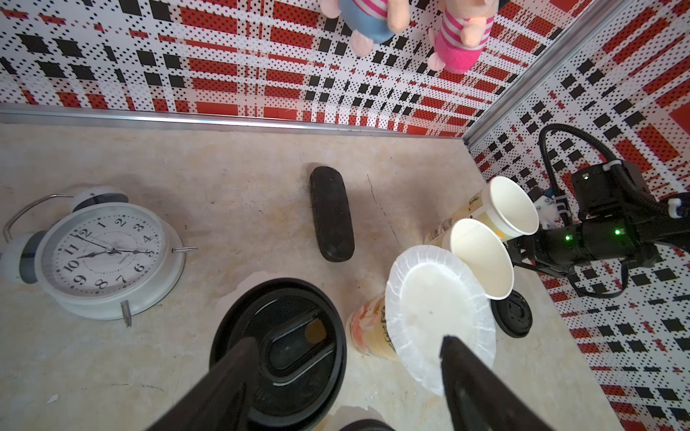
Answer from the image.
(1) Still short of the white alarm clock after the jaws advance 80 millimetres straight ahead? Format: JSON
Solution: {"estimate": true}
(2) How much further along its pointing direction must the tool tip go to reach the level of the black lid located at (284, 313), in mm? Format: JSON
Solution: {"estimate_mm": 52}
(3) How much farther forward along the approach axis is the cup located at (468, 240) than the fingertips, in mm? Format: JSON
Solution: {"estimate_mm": 208}
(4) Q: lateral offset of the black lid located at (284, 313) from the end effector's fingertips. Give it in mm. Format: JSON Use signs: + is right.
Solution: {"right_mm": -42}
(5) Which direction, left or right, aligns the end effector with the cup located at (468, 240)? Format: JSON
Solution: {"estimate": "right"}
